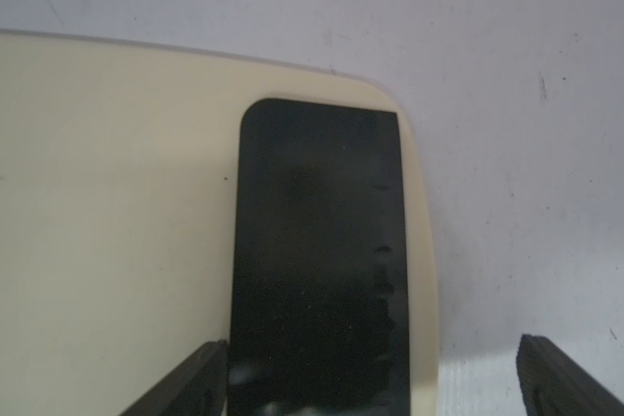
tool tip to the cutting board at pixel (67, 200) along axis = 20 millimeters
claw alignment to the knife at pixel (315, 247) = 13 millimeters left, 22 millimeters up
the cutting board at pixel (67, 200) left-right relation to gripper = left
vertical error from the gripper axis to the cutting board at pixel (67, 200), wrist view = 37 millimeters up
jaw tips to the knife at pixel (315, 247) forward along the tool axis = 18 millimeters
